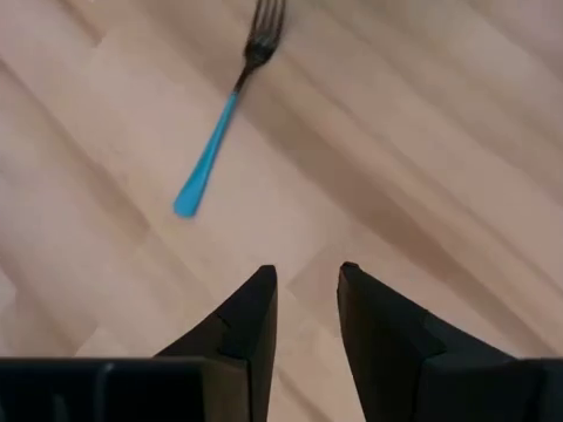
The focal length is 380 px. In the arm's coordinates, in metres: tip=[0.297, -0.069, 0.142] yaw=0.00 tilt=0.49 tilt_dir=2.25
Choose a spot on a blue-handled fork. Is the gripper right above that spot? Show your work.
Blue-handled fork: pixel (266, 29)
Where the gripper would land: (362, 243)
Error right in the picture ≈ -0.064 m
Error up in the picture ≈ 0.147 m
Picture right, in the arm's axes = (cos(yaw), sin(yaw)) = (cos(0.00), sin(0.00)) = (1.000, 0.000)
Picture up, in the arm's axes = (-sin(yaw), cos(yaw)) = (0.000, 1.000)
Move = error right × picture right + error up × picture up = -0.064 × (1.000, 0.000) + 0.147 × (0.000, 1.000) = (-0.064, 0.147) m
Target = tip + move = (0.297, -0.069) + (-0.064, 0.147) = (0.233, 0.078) m
Distance to move = √((-0.064)² + 0.147²) = 0.160 m
Lined up (within 0.02 m)? 0.160 ≥ 0.02, so no
